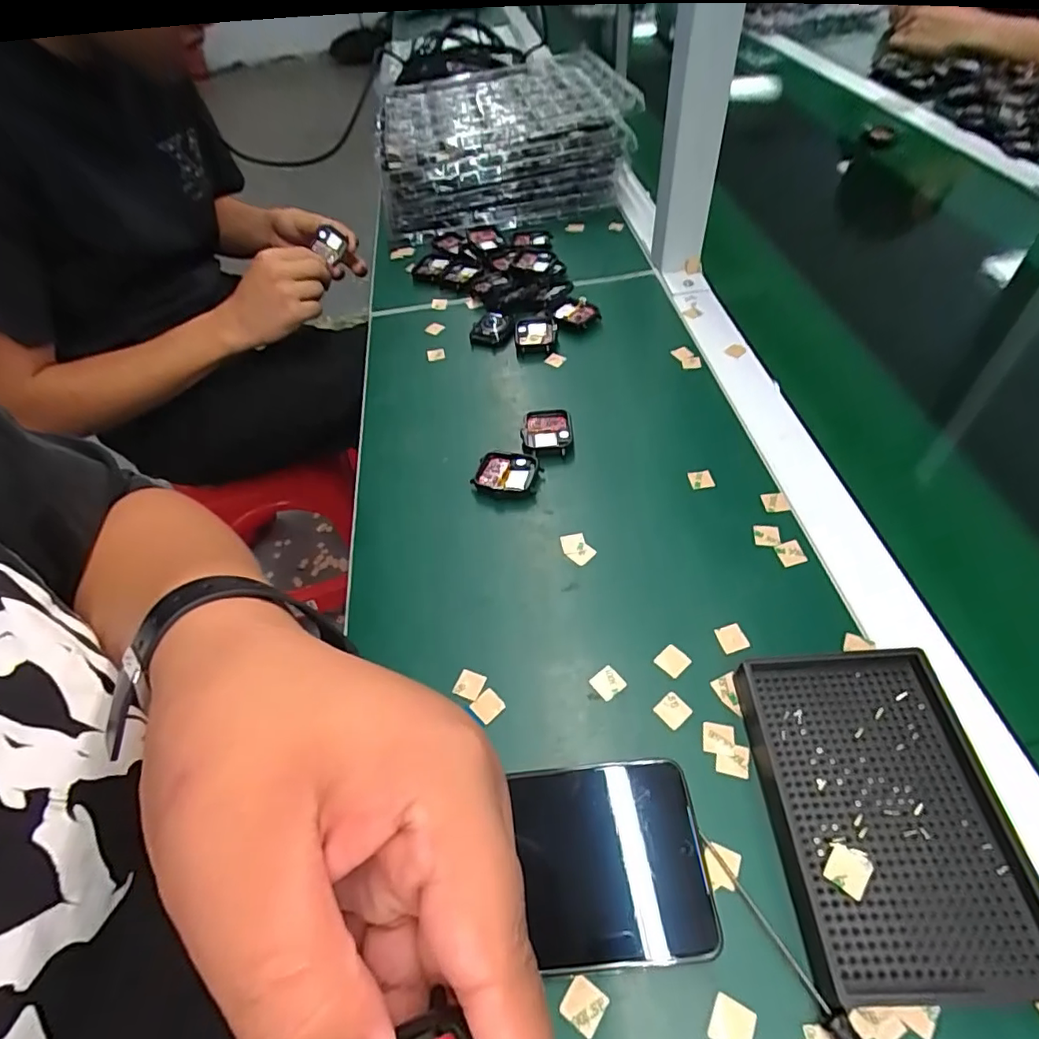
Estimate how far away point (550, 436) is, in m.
0.425
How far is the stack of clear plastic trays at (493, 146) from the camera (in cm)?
68.7
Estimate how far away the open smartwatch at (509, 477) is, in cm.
40.6
